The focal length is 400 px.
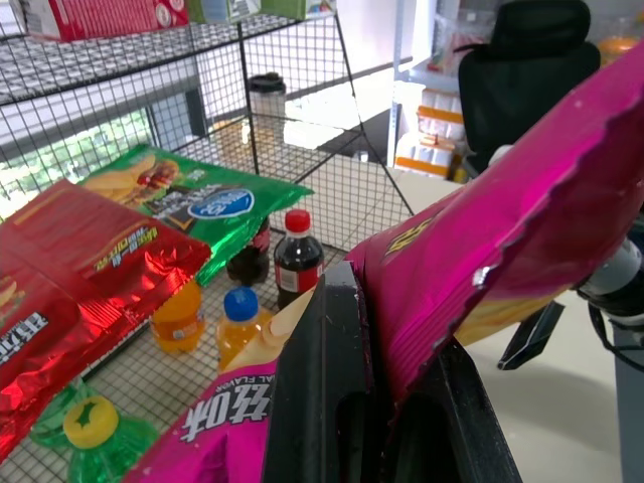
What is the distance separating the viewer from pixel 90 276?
0.219m

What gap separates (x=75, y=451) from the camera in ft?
0.870

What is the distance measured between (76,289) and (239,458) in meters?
0.169

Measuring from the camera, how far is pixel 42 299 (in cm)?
20.5

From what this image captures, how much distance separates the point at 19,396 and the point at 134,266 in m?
0.081

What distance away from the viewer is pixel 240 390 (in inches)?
4.14

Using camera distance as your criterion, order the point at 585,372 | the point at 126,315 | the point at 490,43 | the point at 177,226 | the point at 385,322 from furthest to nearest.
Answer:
the point at 490,43
the point at 585,372
the point at 177,226
the point at 126,315
the point at 385,322

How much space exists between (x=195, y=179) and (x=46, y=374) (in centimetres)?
18.7

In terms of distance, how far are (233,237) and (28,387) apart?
13.6cm

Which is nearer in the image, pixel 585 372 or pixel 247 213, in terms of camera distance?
pixel 247 213

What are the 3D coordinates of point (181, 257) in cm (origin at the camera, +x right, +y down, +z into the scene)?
(-8.3, 0.9, 23.4)

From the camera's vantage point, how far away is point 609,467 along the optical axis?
373mm

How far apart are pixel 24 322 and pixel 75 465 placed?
0.454 feet

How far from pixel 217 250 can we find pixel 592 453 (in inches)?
16.16

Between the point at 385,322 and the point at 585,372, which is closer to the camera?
the point at 385,322

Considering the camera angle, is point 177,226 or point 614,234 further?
point 177,226

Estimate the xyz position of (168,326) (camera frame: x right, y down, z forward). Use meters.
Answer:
(-0.163, 0.090, 0.421)

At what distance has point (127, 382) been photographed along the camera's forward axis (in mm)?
432

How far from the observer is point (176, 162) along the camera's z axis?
350 mm

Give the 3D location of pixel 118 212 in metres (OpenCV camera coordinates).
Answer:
(-0.139, -0.020, 0.268)

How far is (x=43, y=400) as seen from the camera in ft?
0.596

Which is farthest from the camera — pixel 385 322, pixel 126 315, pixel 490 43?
pixel 490 43

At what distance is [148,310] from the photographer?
212 mm
